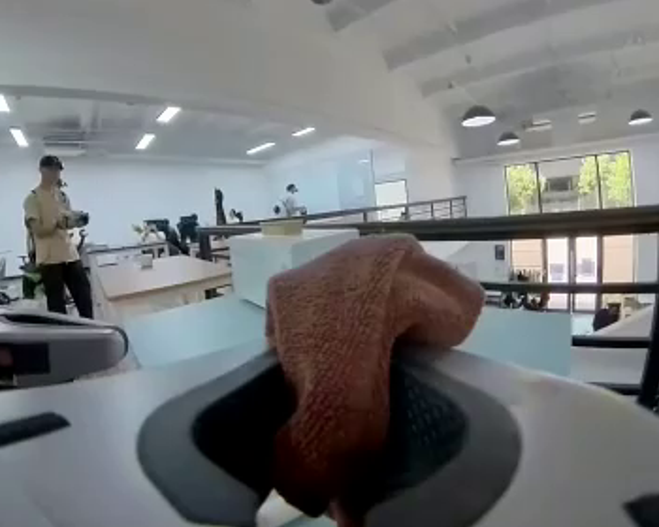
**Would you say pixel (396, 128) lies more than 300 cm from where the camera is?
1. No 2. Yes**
2

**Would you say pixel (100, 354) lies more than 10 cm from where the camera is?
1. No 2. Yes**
2

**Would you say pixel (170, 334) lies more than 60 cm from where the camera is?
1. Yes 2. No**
1

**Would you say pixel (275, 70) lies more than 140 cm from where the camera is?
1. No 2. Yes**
2

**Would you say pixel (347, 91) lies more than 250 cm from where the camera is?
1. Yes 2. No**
1

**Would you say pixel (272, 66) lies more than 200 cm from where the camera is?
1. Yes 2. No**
1

